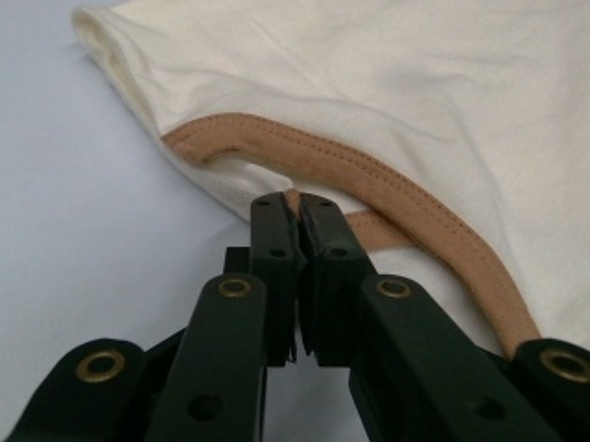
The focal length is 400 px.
Question: What is the distance between the camera and the spot at x=458, y=196?
Answer: about 0.105 m

Question: the spot at x=345, y=50 vs the spot at x=224, y=255, which is further away
Answer: the spot at x=345, y=50

Question: distance from the spot at x=544, y=371 to the spot at x=80, y=330?
Answer: about 0.098 m

Question: Checking: how far is the spot at x=338, y=37 from my camera right now?
Answer: about 0.153 m

Question: Could you estimate how far the spot at x=544, y=371 is from the camera?
Answer: about 0.061 m

Question: What's the distance from my viewpoint to the spot at x=389, y=253?
Answer: about 0.101 m

